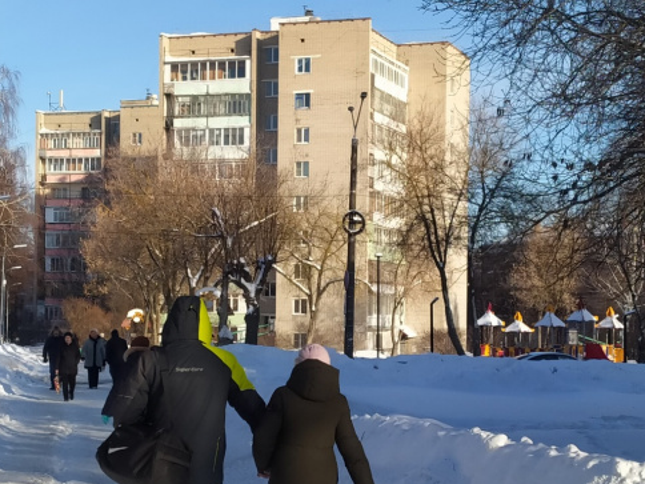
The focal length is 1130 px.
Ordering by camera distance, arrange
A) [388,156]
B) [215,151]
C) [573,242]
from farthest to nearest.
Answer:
[215,151] > [388,156] > [573,242]

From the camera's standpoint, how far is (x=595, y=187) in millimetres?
11786

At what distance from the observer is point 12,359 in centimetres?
5112

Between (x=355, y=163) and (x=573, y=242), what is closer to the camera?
(x=573, y=242)

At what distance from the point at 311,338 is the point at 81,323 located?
1996cm

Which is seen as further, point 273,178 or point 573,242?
point 273,178

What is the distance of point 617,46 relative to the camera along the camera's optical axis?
34.2 ft

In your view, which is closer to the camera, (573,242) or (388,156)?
(573,242)

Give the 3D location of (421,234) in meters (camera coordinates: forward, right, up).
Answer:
(44.58, 3.90, 0.29)

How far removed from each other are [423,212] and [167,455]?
119 feet

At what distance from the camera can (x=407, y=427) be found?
1334cm

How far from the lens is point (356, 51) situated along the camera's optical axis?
247 ft

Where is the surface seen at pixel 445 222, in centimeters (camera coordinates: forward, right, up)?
(4368, 474, 75)

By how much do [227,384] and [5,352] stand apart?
49.8 m

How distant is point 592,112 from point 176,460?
6970 mm

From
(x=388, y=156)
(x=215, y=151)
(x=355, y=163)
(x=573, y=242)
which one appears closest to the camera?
(x=573, y=242)

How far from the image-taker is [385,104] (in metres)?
77.3

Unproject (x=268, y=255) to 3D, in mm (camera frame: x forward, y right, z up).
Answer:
(47294, -2265, -576)

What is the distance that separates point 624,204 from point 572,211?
76 cm

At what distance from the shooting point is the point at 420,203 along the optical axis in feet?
137

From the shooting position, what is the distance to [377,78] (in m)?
76.1

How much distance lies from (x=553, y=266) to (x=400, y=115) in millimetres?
56445

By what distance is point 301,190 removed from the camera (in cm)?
6720
